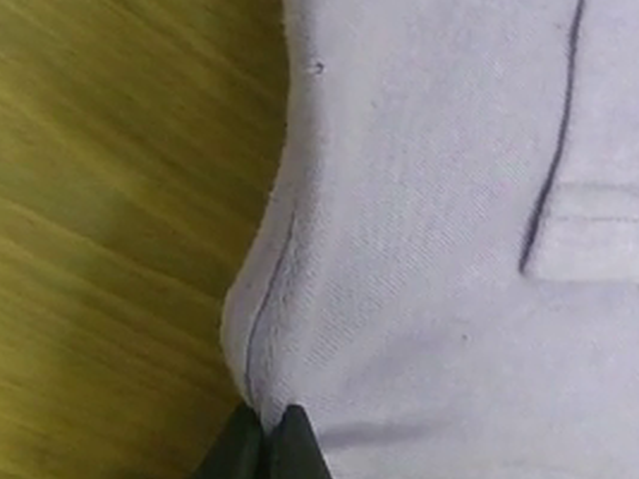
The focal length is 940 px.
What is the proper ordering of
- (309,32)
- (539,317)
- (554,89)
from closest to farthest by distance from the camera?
(309,32) → (554,89) → (539,317)

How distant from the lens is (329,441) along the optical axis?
0.22 meters

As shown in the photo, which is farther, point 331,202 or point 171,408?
point 171,408

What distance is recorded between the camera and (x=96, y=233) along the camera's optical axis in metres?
0.20

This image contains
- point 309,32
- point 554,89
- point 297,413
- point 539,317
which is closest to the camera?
point 297,413

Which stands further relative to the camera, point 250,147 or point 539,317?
point 539,317

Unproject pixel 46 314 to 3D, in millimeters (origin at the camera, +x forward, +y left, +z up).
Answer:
(203, 60, -17)

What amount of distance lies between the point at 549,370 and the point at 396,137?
0.248 ft

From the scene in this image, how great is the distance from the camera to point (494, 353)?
0.741ft

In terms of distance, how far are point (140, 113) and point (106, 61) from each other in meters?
0.01

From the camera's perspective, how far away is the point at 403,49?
19.3 centimetres

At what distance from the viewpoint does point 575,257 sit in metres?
0.22

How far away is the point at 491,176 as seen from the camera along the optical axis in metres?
0.21

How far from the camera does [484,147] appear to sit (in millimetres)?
206

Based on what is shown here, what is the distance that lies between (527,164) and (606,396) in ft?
0.23

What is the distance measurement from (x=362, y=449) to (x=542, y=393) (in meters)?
0.05

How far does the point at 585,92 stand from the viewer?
0.21m

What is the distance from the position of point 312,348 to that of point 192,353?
1.13 inches

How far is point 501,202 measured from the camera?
211 mm

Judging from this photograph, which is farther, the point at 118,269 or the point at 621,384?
the point at 621,384

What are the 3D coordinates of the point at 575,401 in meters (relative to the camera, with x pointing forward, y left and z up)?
(0.239, -0.066, -0.042)

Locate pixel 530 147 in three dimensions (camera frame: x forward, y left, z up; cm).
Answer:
(20.8, -4.6, 2.0)
